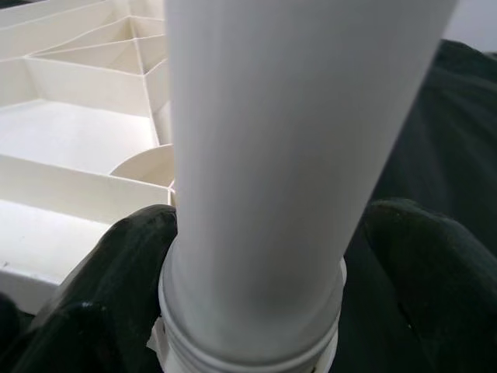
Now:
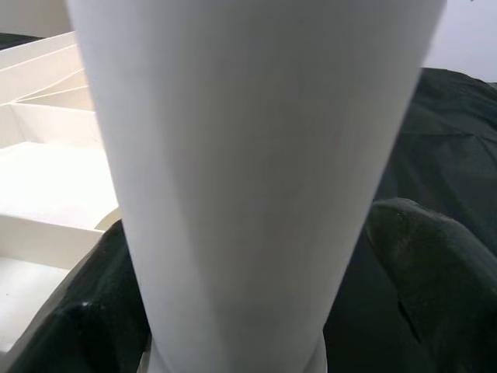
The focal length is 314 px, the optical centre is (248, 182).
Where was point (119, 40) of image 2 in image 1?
out of view
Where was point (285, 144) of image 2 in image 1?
out of view
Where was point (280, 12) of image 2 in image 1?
out of view
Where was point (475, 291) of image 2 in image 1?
on the gripper
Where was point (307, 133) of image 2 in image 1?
out of view
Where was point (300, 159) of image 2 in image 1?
out of view
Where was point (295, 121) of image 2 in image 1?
out of view
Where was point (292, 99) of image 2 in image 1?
out of view
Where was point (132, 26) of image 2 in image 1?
out of view
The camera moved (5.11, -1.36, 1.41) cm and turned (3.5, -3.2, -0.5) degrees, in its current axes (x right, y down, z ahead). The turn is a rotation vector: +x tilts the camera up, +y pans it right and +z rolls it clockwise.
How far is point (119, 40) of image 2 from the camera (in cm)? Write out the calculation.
Same point in image 1: out of view, so can't triangulate
Depth by eye: about 4.1 cm
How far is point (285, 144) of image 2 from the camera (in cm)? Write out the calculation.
Same point in image 1: out of view, so can't triangulate
Depth by eye: about 4.6 cm
